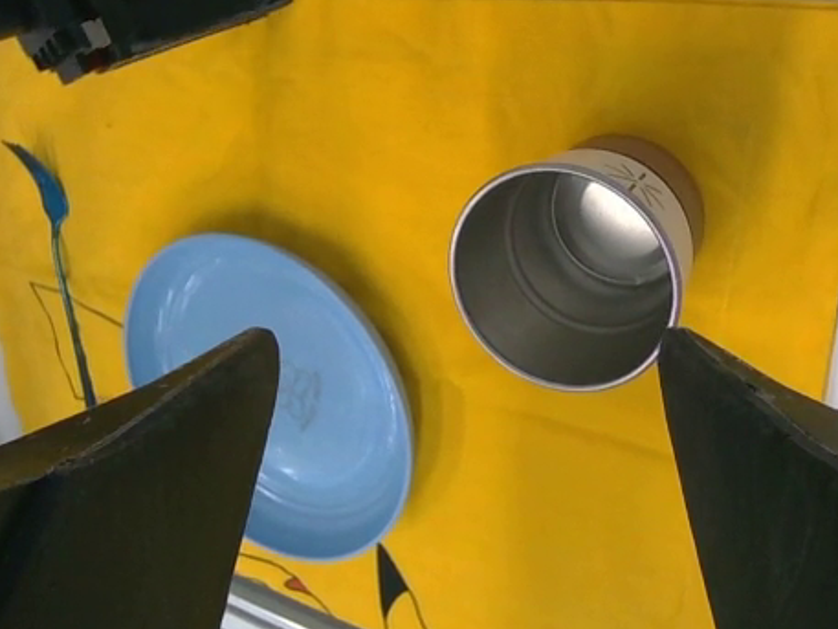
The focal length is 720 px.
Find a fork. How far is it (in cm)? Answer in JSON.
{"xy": [52, 202], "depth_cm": 45.6}
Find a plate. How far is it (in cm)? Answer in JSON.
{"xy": [292, 424], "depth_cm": 42.0}
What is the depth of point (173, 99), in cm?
38.4
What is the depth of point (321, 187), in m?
0.359
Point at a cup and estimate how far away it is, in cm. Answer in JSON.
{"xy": [567, 275], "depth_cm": 30.2}
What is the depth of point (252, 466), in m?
0.133
